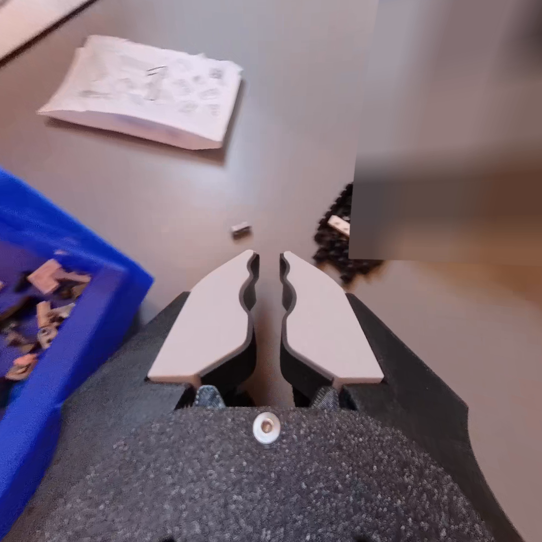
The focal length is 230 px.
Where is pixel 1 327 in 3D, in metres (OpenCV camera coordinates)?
(-0.157, 0.033, 0.132)

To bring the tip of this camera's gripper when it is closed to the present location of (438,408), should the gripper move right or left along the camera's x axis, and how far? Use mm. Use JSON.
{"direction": "right", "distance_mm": 43}

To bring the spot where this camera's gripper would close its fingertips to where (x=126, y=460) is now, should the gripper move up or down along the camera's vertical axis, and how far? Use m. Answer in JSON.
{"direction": "down", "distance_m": 0.046}

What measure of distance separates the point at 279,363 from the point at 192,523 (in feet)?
0.379

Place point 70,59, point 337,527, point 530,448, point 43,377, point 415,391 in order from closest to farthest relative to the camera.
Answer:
point 337,527
point 415,391
point 43,377
point 530,448
point 70,59

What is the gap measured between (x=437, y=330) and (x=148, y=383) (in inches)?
7.37

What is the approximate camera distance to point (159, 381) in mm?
62

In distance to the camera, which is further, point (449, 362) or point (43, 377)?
point (449, 362)

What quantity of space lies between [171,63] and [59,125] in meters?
0.106

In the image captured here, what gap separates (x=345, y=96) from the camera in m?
0.219

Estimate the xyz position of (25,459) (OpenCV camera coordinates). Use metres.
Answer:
(-0.092, 0.071, 0.085)

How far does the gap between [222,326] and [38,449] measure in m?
0.092

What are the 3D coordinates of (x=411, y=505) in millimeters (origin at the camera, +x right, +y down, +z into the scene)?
(24, 41, 39)

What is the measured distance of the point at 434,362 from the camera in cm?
16.0

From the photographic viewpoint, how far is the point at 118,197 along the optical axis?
0.552 feet

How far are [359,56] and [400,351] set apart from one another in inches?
11.95

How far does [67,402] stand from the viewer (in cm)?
9.2

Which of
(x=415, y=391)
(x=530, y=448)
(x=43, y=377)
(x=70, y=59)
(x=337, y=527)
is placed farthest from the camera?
(x=70, y=59)

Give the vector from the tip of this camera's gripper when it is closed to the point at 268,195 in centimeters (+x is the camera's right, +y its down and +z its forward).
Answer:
(-0.1, -5.1, 3.9)

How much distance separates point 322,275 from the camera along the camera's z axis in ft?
0.344

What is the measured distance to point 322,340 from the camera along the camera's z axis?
74 mm

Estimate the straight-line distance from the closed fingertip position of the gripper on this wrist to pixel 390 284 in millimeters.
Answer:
98

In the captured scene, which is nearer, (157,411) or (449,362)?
(157,411)

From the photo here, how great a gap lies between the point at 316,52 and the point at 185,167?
0.616ft

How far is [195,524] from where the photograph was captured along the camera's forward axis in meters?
0.037

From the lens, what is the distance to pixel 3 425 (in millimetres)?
85

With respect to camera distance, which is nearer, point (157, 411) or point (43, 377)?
point (157, 411)
